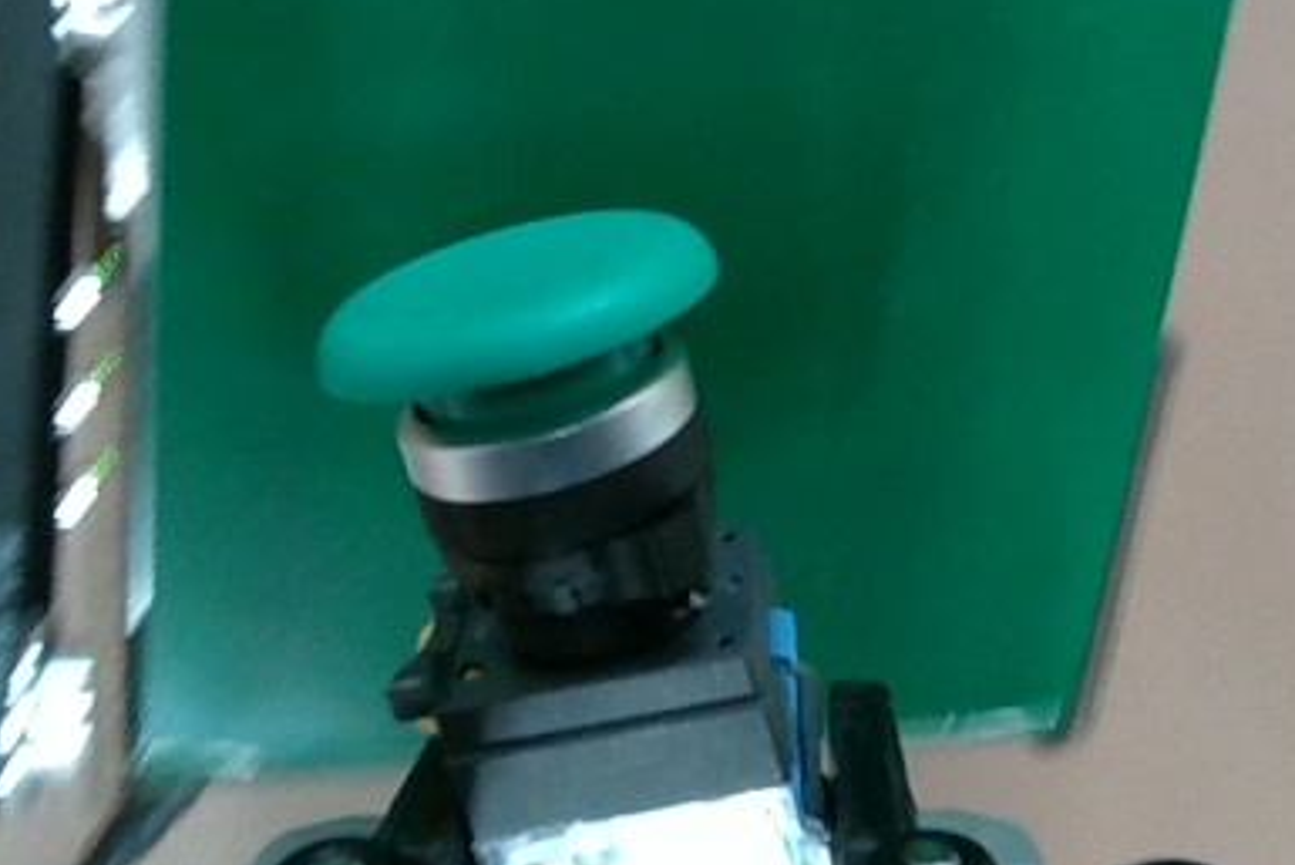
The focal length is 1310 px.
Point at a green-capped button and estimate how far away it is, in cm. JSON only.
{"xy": [546, 297], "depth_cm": 11.7}
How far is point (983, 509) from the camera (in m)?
0.207
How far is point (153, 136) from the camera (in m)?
0.160
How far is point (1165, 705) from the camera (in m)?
0.324
